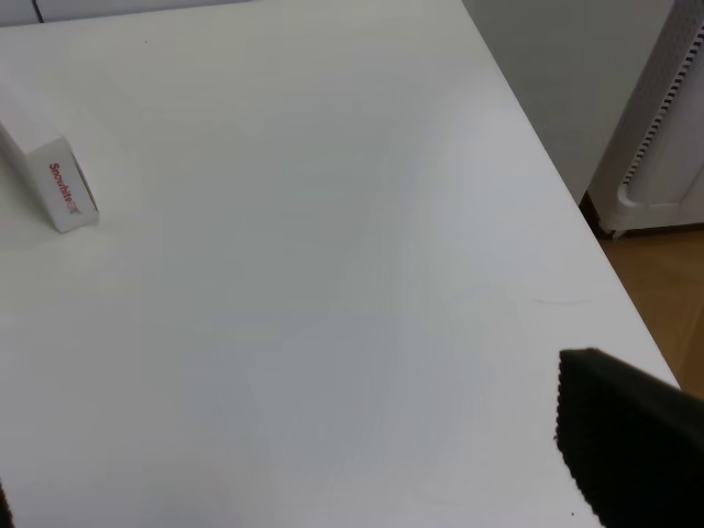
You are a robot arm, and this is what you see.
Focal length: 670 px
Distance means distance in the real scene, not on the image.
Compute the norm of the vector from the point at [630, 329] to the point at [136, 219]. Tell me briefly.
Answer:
About 34.7cm, straight-line.
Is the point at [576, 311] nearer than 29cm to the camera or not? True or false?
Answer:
False
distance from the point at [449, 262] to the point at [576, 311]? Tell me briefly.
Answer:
Best guess: 9.0cm.
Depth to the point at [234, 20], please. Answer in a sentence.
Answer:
I'd say 64.7cm.
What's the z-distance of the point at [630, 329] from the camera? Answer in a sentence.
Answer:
That's 43.9cm.
